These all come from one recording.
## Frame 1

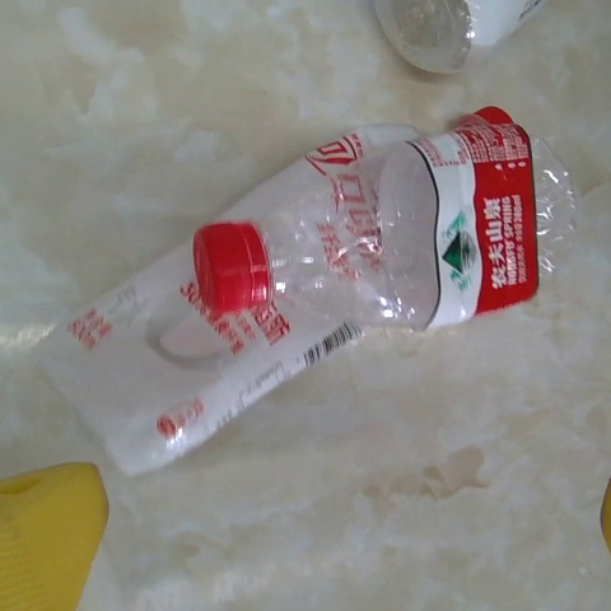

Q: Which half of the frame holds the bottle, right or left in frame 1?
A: right
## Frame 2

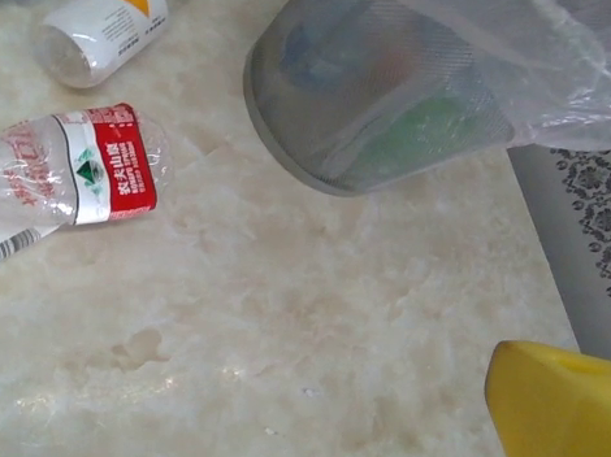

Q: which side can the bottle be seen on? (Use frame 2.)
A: left
